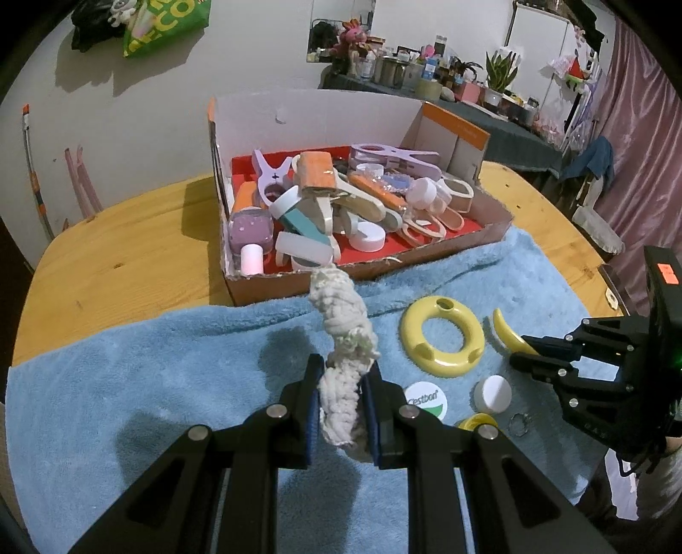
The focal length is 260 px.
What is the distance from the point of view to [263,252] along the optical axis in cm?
19.5

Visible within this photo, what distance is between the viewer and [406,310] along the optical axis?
19.6cm

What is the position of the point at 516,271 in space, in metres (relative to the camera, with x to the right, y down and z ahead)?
(0.200, -0.028, 0.251)

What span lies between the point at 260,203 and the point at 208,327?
0.401 feet

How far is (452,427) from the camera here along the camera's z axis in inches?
2.84

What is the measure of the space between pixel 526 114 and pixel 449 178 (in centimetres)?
141.4

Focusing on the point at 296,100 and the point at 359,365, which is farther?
the point at 296,100

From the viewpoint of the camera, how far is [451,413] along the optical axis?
0.155m

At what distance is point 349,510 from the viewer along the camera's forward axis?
4.46 inches

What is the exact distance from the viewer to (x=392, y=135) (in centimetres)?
31.7

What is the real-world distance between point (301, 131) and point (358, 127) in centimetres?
7.7

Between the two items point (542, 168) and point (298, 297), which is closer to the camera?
point (298, 297)

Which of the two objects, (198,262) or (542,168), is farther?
(542,168)

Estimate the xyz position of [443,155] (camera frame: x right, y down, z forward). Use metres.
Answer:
(0.135, -0.186, 0.292)

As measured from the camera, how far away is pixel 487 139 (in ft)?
0.714

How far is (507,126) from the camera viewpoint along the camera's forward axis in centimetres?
76.3

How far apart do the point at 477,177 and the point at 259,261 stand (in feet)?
0.855

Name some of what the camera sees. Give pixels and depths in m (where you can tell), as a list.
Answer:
- white knotted cotton rope (343,341)
- cardboard box (384,269): 0.189 m
